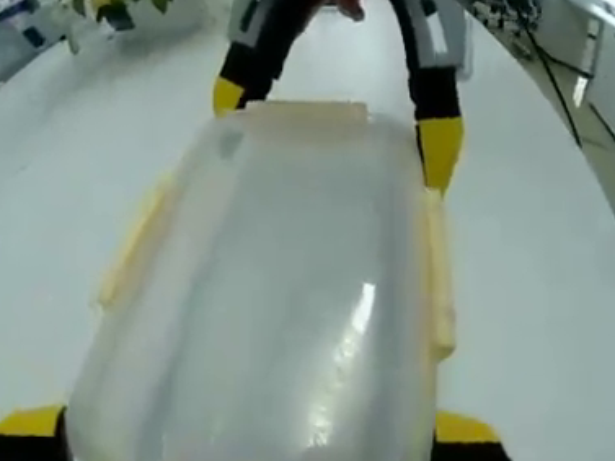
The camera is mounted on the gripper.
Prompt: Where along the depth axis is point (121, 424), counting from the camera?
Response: about 7.7 cm

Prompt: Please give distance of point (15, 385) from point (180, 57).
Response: about 45.6 cm

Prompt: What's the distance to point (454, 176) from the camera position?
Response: about 23.8 cm

